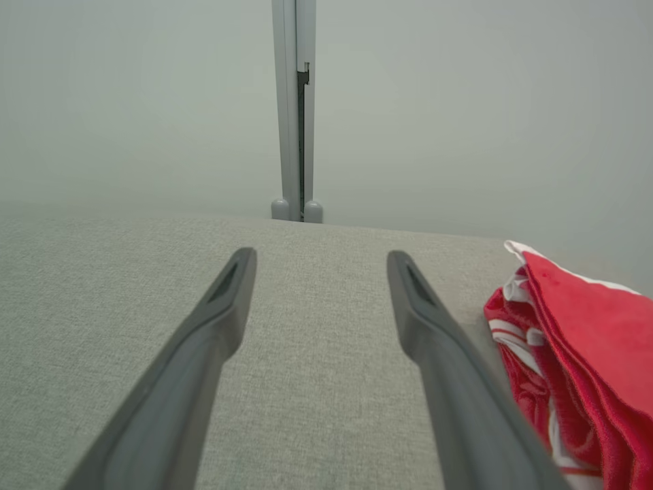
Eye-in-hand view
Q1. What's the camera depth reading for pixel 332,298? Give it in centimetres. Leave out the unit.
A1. 28.8

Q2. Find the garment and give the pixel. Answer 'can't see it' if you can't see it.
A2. 613,360

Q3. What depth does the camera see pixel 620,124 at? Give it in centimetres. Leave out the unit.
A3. 52.2

